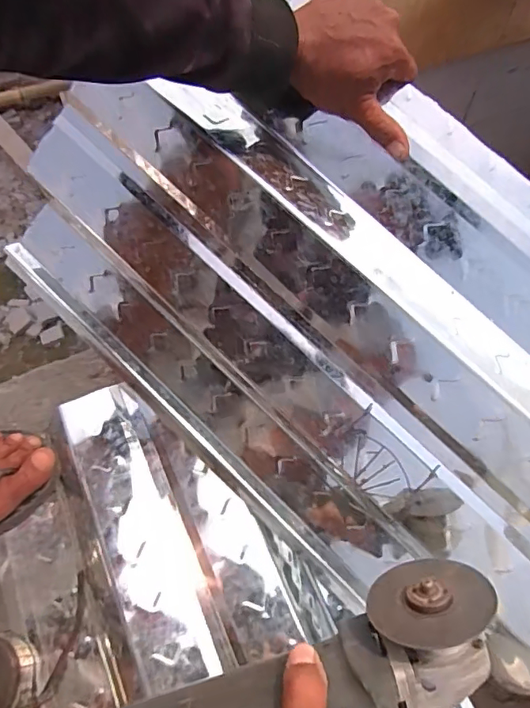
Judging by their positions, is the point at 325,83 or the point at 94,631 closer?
the point at 325,83

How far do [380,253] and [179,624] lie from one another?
14.63 inches

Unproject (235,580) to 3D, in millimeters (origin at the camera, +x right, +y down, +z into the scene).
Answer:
(-25, 205, 490)

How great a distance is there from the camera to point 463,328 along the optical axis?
1.294ft

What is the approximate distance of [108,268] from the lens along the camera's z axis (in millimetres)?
526

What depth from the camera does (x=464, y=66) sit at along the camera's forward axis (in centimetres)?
131.0

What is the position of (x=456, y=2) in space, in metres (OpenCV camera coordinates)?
(0.480, -0.876, 1.150)

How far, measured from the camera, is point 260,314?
1.415ft

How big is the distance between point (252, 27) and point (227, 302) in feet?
0.687

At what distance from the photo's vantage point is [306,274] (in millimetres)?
407

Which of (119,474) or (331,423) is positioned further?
(119,474)

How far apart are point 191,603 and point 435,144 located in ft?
1.500

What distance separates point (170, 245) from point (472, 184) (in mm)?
261

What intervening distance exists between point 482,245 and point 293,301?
0.164 m

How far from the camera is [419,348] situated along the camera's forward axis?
391 mm

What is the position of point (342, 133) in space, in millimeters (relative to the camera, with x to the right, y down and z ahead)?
(68, -191, 414)

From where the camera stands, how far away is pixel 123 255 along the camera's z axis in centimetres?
46.1

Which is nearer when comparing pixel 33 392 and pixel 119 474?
pixel 119 474

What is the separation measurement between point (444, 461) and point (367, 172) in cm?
24.7

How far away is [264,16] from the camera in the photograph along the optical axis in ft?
1.100

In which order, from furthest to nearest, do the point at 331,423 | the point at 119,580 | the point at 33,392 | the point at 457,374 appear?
the point at 33,392 → the point at 119,580 → the point at 331,423 → the point at 457,374

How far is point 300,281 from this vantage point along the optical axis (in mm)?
412

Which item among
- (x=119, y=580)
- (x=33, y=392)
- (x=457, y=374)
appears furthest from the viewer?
(x=33, y=392)
